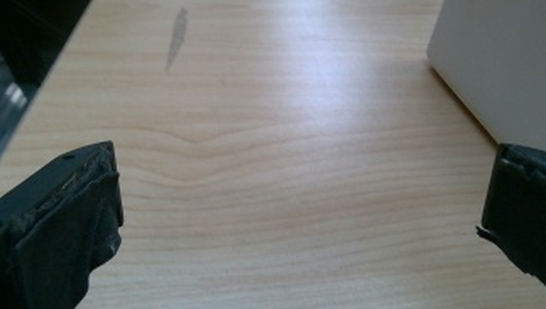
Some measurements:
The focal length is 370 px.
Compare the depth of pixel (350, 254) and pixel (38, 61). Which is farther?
Pixel (38, 61).
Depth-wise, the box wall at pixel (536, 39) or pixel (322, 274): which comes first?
Pixel (322, 274).
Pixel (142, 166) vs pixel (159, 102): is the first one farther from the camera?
No.
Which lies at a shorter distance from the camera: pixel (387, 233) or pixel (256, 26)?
Pixel (387, 233).
